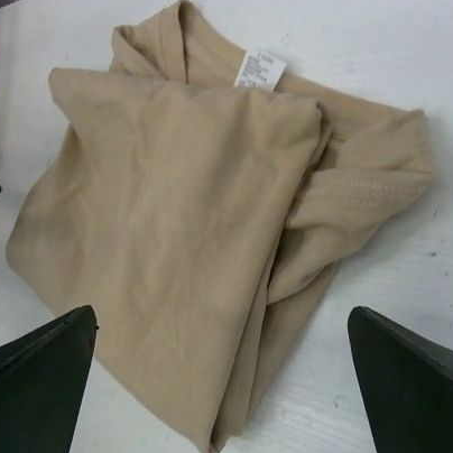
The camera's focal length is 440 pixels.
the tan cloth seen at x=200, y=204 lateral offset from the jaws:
Left 0.013 m
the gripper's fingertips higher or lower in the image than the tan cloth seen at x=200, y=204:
Lower
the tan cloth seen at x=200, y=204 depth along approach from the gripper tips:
0.108 m
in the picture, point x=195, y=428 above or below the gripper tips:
Below
